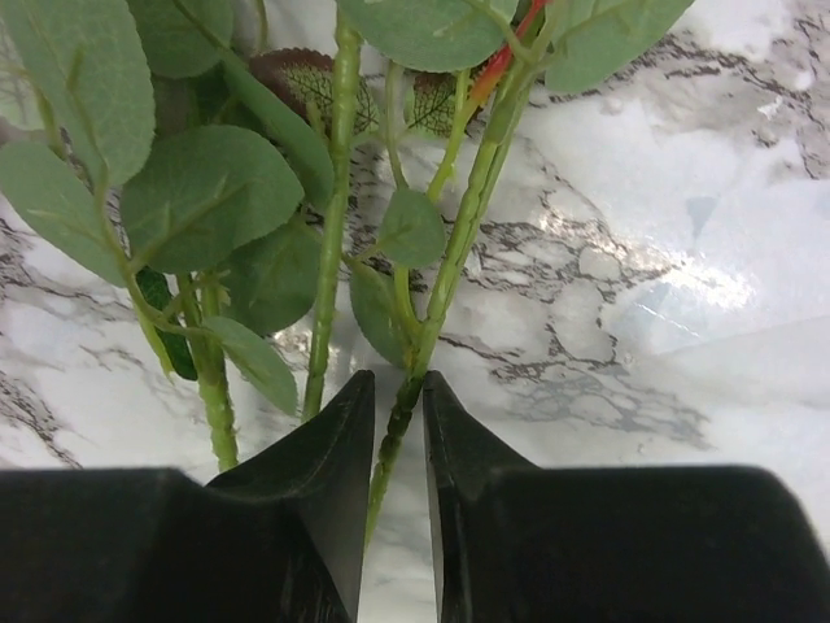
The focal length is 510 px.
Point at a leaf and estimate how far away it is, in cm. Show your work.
Location: (214, 188)
Opposite edges: (130, 236), (275, 150)
Span in pixels = sqrt((275 - 130)^2 + (236 - 150)^2) = 169 px
Physical span: about 3.4 cm
Depth = focal length * physical span / span in pixels = 510 * 3.4 / 169 = 10.3 cm
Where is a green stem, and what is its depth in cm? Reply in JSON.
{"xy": [346, 61], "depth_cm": 11.0}
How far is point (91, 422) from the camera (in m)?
0.163
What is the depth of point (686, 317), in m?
0.144
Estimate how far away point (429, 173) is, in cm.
13.8
